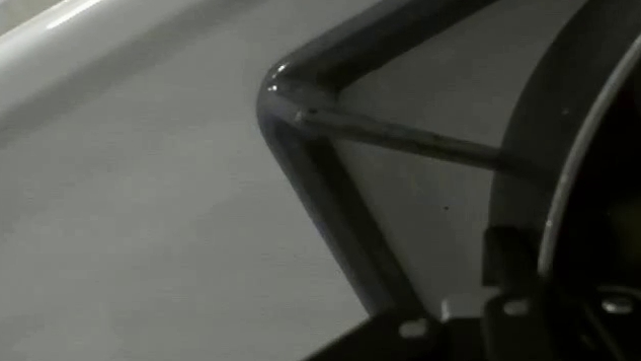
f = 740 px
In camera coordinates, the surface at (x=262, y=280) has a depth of two hundred seventy-eight millimetres.
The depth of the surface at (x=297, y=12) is two hundred fifty-five millimetres.
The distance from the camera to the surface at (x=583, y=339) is one hundred twenty-one millimetres.
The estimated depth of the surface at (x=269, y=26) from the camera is two hundred fifty-six millimetres.
